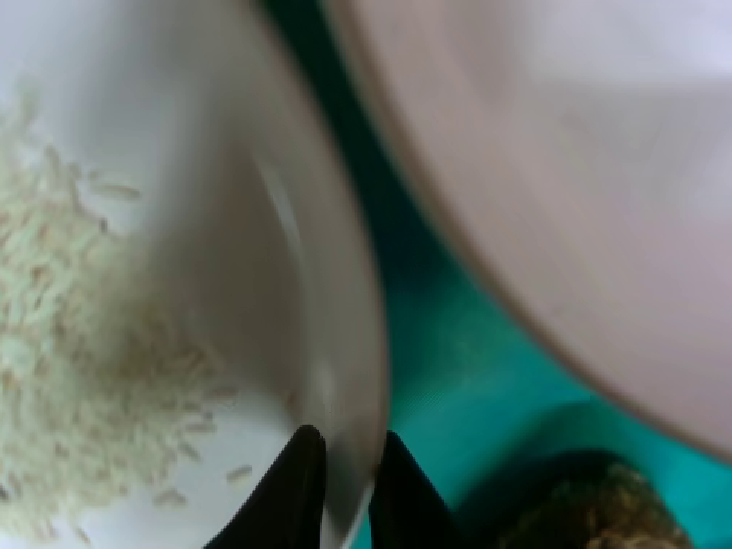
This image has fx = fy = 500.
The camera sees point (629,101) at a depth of 2.8in.
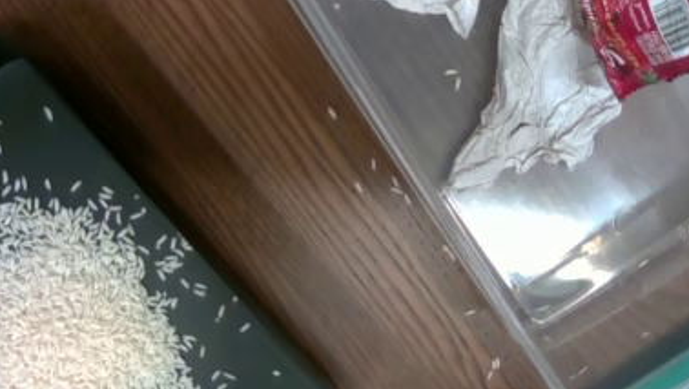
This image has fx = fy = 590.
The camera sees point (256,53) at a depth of 12.4in.
